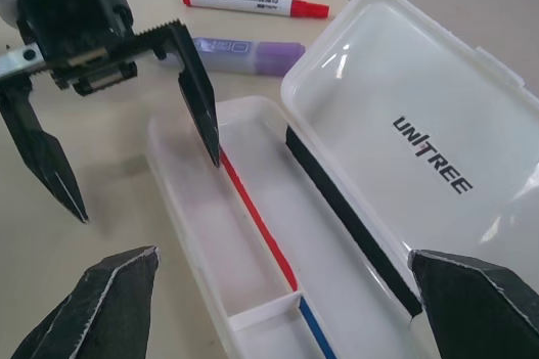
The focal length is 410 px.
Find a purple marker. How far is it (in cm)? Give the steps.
Position in the image: (226, 55)
Edges: (247, 72), (249, 40)
Size in pixels = √((249 − 247)² + (72 − 40)²) = 32 px
Real size ≈ 2.4 cm
Distance from the camera = focal length × real size / size in pixels = 410 × 2.4 / 32 = 30.8 cm
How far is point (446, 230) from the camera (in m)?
0.19
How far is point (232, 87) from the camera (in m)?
0.29
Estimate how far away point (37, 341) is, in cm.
6.2
